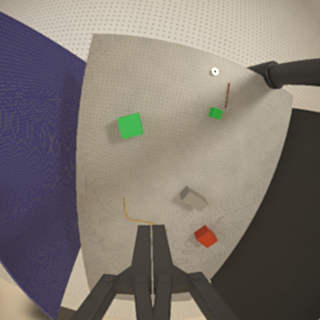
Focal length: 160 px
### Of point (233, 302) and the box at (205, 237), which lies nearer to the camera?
The nearer one is the box at (205, 237).

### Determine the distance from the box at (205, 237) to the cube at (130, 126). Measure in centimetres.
Estimated: 42.7cm.

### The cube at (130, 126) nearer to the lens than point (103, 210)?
Yes.

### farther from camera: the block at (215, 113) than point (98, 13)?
No.

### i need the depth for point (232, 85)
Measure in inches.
It's about 14.7in away.

